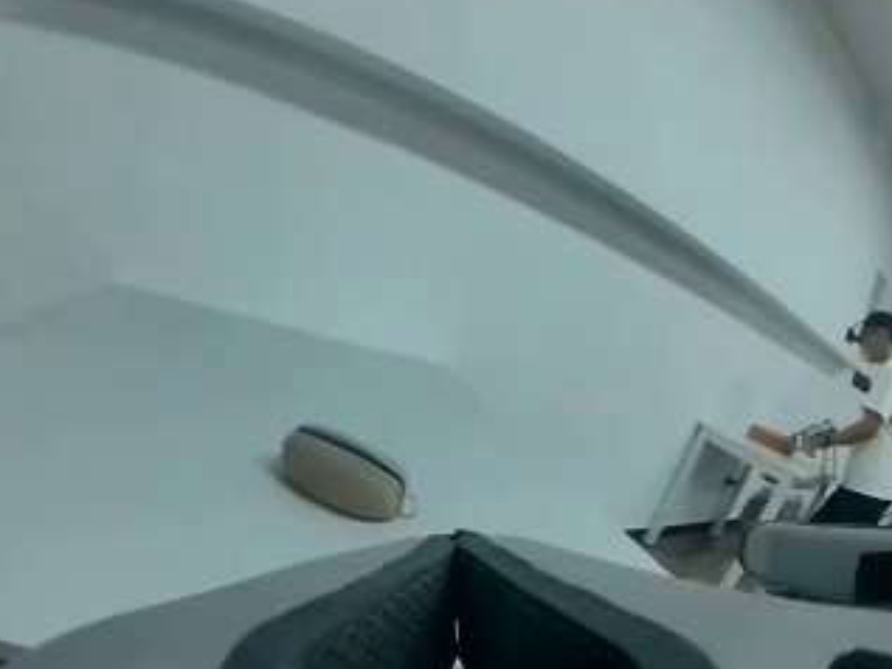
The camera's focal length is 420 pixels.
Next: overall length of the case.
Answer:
18.0 centimetres
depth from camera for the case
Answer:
47.8 centimetres
